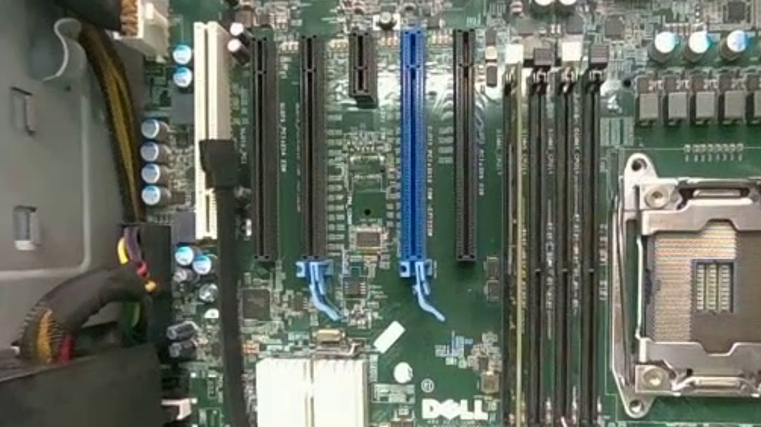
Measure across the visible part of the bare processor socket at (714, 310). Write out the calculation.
True size ≈ 8.3 cm
Edges: (713, 180), (715, 398)
Size in the image = √((715 − 713)² + (398 − 180)²) = 218 px
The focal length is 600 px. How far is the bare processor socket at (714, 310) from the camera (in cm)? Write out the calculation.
Distance = focal length × true size / size in the image = 600 × 8.3 / 218 = 22.8 cm
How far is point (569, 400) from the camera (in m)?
0.234
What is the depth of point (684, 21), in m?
0.228
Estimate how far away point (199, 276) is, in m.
0.250
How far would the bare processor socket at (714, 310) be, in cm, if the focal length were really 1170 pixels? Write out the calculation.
Distance = focal length × true size / size in the image = 1170 × 8.3 / 218 = 44.5 cm
